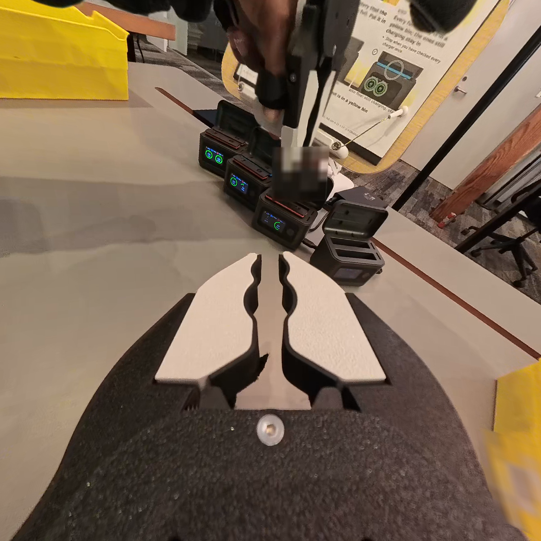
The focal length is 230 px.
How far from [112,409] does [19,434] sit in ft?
0.50

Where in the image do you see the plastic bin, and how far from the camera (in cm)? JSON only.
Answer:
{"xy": [58, 58], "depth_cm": 34.8}

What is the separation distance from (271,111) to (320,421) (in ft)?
0.76

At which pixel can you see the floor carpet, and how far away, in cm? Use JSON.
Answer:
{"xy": [424, 202], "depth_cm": 253.6}

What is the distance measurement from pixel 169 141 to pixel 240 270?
16.11 inches

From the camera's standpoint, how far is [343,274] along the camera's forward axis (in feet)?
0.90

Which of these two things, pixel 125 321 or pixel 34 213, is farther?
pixel 34 213

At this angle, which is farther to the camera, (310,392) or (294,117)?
(294,117)

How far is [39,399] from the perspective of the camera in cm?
14.8

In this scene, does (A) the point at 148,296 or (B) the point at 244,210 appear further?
(B) the point at 244,210

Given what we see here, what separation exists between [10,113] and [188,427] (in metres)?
0.51

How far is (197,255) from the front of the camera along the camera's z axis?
263 millimetres

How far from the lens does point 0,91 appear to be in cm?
33.1

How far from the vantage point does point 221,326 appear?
0.261 ft

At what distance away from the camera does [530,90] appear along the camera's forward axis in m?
2.38

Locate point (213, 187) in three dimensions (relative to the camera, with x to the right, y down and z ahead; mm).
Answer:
(-90, -130, 355)

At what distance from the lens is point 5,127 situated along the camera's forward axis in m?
0.30

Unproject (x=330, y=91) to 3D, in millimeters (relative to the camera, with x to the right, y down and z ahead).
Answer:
(60, -180, 228)

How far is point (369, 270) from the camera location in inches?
10.85
